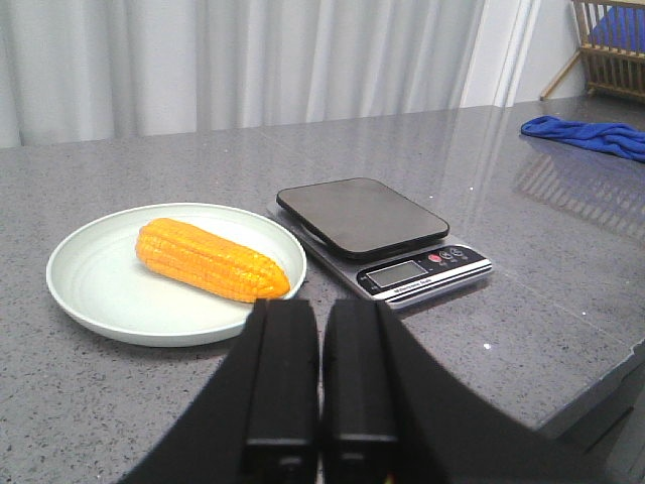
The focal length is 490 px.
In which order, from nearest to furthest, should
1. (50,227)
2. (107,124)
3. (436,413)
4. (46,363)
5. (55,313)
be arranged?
(436,413)
(46,363)
(55,313)
(50,227)
(107,124)

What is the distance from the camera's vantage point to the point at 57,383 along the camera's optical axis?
0.306 meters

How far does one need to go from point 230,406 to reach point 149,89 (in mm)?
711

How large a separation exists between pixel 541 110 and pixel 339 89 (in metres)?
0.559

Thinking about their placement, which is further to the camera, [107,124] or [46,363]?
[107,124]

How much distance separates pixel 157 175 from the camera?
2.009 ft

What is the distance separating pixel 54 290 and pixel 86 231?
0.304 feet

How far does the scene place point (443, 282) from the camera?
0.416 m

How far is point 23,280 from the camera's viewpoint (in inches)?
15.57

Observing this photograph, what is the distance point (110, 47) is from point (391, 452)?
2.357 ft

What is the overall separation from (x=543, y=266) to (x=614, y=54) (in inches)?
40.80

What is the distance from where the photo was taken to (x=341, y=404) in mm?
82

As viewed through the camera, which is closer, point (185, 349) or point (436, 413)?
point (436, 413)

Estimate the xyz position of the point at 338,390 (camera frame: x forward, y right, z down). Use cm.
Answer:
(8.6, 0.3, 3.0)

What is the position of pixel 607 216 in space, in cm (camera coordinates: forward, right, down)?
(62.9, 35.8, -0.4)

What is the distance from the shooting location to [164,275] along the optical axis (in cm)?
40.8

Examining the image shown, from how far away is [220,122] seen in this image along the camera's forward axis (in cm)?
79.8

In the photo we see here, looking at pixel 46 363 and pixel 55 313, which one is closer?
pixel 46 363

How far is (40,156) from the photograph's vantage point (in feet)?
2.063

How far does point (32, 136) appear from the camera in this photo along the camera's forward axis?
2.176 ft

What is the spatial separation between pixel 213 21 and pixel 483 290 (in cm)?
54.6

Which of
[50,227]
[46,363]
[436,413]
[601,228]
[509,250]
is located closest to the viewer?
[436,413]

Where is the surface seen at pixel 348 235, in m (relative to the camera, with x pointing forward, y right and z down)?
(0.455, 0.023, 0.015)
